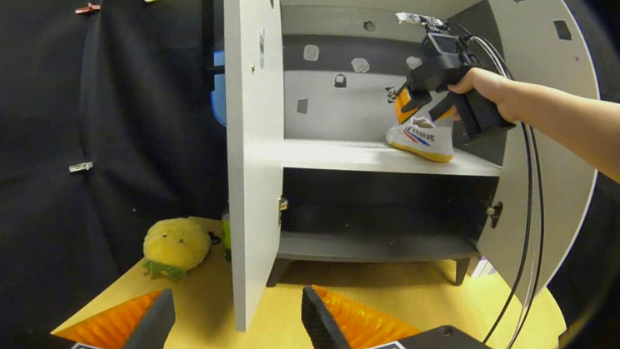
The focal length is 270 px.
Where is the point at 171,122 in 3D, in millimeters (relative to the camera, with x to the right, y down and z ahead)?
(-442, -197, 762)

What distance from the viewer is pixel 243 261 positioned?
235 millimetres

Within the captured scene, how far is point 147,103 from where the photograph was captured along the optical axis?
72.1cm

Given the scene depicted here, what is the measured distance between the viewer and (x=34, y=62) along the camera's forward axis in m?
0.396

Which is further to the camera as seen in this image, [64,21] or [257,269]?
[64,21]

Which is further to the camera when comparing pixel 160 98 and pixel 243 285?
pixel 160 98

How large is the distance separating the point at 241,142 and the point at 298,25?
611 mm

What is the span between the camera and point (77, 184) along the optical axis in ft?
2.117

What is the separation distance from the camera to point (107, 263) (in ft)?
2.521

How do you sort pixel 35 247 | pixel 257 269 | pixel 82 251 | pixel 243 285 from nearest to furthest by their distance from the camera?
1. pixel 243 285
2. pixel 257 269
3. pixel 35 247
4. pixel 82 251

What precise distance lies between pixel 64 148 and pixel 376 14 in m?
1.074

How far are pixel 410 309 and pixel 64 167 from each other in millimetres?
1075

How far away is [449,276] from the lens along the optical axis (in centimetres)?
57.0

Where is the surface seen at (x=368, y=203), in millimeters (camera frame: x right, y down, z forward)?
(166, 90, 726)

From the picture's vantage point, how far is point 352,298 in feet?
1.684

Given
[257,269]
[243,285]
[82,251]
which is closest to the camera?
[243,285]

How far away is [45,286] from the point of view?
1.494ft

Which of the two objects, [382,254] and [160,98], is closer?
[382,254]

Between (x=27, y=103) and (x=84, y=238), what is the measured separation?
57.8cm

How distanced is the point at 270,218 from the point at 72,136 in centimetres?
79.3

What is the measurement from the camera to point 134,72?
2.236 ft

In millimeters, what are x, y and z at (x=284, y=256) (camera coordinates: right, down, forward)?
(-42, 178, 486)

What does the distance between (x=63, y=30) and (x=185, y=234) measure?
0.893m
